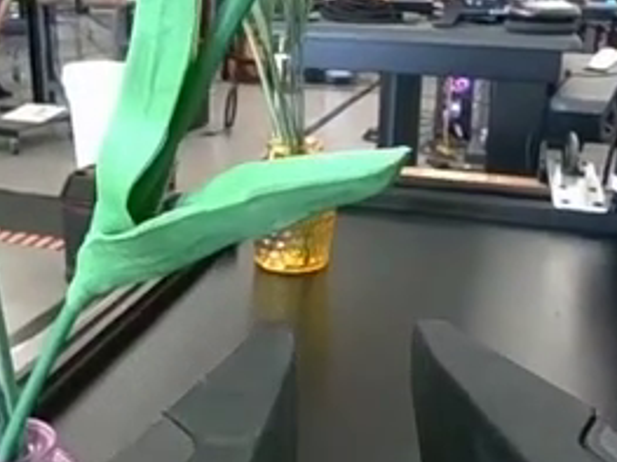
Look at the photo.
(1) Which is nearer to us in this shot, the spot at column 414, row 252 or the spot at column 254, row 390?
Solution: the spot at column 254, row 390
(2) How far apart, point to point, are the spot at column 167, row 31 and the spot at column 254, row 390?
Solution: 8.0 cm
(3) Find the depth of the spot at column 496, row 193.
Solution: 79.5 cm
